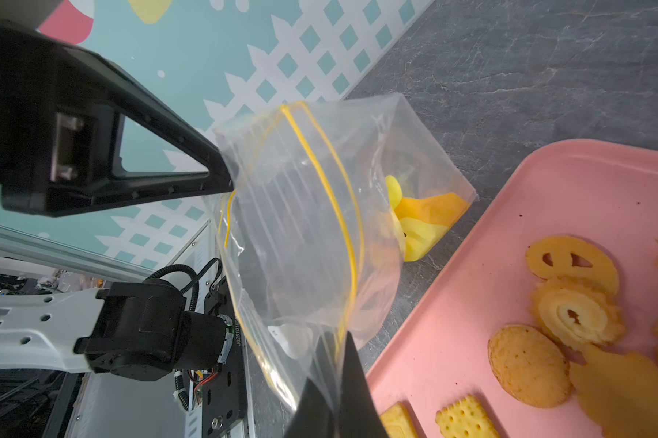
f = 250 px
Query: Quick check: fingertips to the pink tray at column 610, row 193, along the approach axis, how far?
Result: About 9.7cm
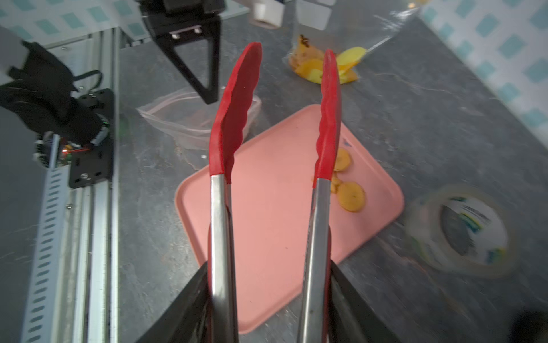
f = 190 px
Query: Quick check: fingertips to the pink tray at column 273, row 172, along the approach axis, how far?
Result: About 22.1cm
